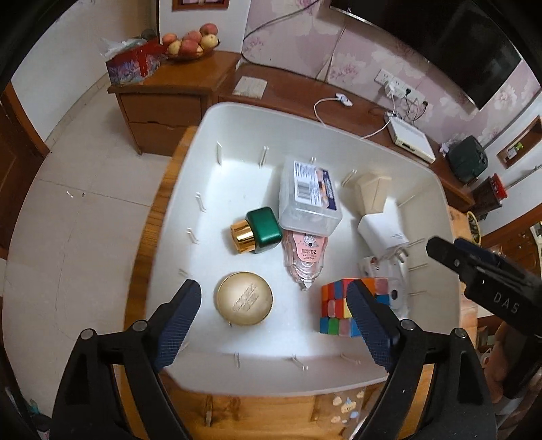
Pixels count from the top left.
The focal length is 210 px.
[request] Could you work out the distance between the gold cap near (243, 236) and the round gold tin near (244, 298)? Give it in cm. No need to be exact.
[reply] 6 cm
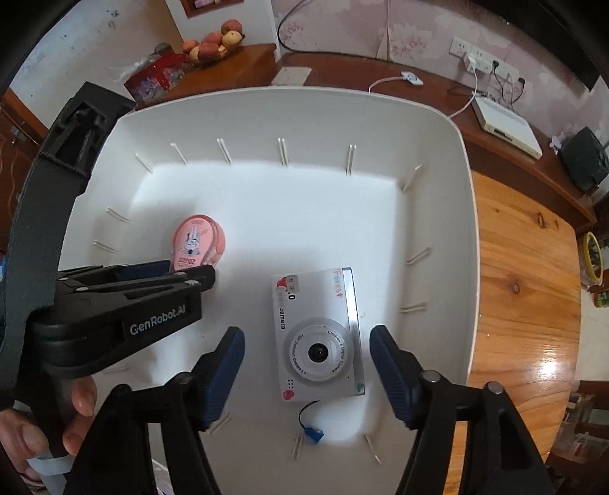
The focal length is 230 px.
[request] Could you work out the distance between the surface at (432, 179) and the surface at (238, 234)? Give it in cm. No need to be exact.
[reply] 16 cm
